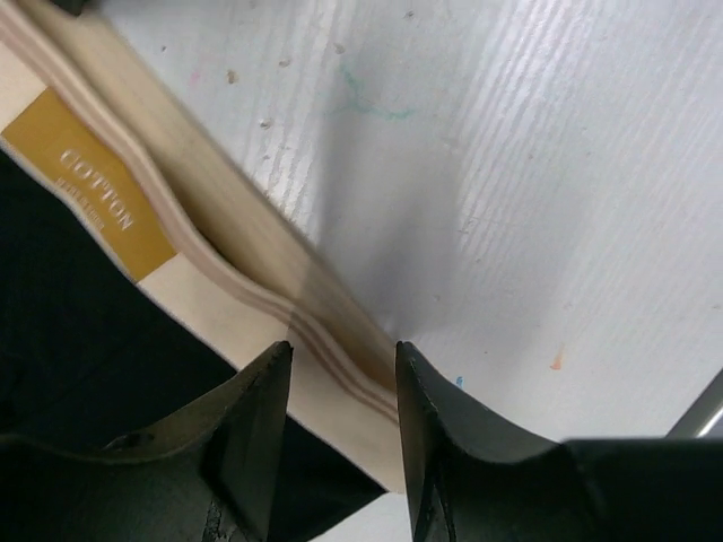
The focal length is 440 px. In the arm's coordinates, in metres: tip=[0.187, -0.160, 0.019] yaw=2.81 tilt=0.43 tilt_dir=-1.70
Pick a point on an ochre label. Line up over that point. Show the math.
Ochre label: pixel (46, 132)
Where the gripper would land: (346, 338)
Gap right in the picture ~ -0.083 m
Gap up in the picture ~ 0.069 m
Picture right, in the arm's axes = (cos(yaw), sin(yaw)) = (cos(2.81), sin(2.81)) = (-0.946, 0.326)
Picture up, in the arm's axes = (-sin(yaw), cos(yaw)) = (-0.326, -0.946)
Move = gap right * picture right + gap up * picture up = -0.083 * (-0.946, 0.326) + 0.069 * (-0.326, -0.946) = (0.056, -0.092) m
Goal = tip + move = (0.187, -0.160) + (0.056, -0.092) = (0.243, -0.252) m
Distance to move = sqrt(0.056**2 + (-0.092)**2) = 0.108 m
Lined up before moving (within 0.02 m)? 0.108 >= 0.02, so no
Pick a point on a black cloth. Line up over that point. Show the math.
Black cloth: pixel (96, 364)
Where the gripper would land: (346, 338)
Gap right in the picture ~ -0.091 m
Gap up in the picture ~ -0.012 m
Picture right, in the arm's axes = (cos(yaw), sin(yaw)) = (cos(2.81), sin(2.81)) = (-0.946, 0.326)
Picture up, in the arm's axes = (-sin(yaw), cos(yaw)) = (-0.326, -0.946)
Move = gap right * picture right + gap up * picture up = -0.091 * (-0.946, 0.326) + (-0.012) * (-0.326, -0.946) = (0.090, -0.018) m
Goal = tip + move = (0.187, -0.160) + (0.090, -0.018) = (0.277, -0.178) m
Distance to move = sqrt(0.090**2 + (-0.018)**2) = 0.092 m
Lined up before moving (within 0.02 m)? 0.092 >= 0.02, so no
